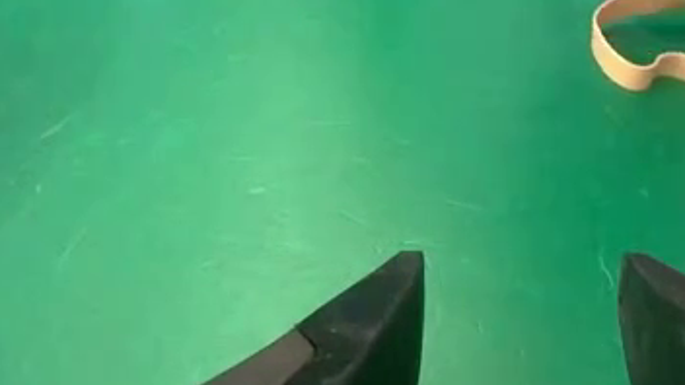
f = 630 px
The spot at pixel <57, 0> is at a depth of 37.6 cm.
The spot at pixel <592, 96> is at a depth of 31.1 cm.
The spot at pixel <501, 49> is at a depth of 33.9 cm.
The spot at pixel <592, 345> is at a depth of 21.9 cm.
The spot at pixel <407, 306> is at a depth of 9.1 cm.
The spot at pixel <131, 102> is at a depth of 31.7 cm.
